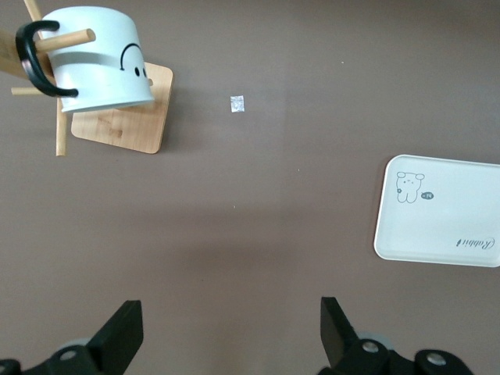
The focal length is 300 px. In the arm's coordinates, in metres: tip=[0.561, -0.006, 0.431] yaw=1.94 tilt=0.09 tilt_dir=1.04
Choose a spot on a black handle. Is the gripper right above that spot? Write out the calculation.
Black handle: at (25, 44)
Where the gripper would land: (235, 187)
Gap right in the picture ≈ -0.165 m
Gap up in the picture ≈ 0.169 m
Picture right, in the arm's axes = (cos(yaw), sin(yaw)) = (cos(1.94), sin(1.94)) = (-0.361, 0.933)
Picture up, in the arm's axes = (-sin(yaw), cos(yaw)) = (-0.933, -0.361)
Move = gap right × picture right + gap up × picture up = -0.165 × (-0.361, 0.933) + 0.169 × (-0.933, -0.361) = (-0.098, -0.215) m
Target = tip + move = (0.561, -0.006) + (-0.098, -0.215) = (0.463, -0.221) m
Length of the move = √((-0.098)² + (-0.215)²) = 0.236 m
Lined up (within 0.02 m)? 0.236 ≥ 0.02, so no
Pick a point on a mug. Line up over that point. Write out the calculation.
Mug: at (99, 74)
Where the gripper would land: (235, 187)
Gap right in the picture ≈ -0.123 m
Gap up in the picture ≈ 0.153 m
Picture right, in the arm's axes = (cos(yaw), sin(yaw)) = (cos(1.94), sin(1.94)) = (-0.361, 0.933)
Picture up, in the arm's axes = (-sin(yaw), cos(yaw)) = (-0.933, -0.361)
Move = gap right × picture right + gap up × picture up = -0.123 × (-0.361, 0.933) + 0.153 × (-0.933, -0.361) = (-0.098, -0.170) m
Target = tip + move = (0.561, -0.006) + (-0.098, -0.170) = (0.463, -0.176) m
Length of the move = √((-0.098)² + (-0.170)²) = 0.196 m
Already lined up (within 0.02 m)? 0.196 ≥ 0.02, so no
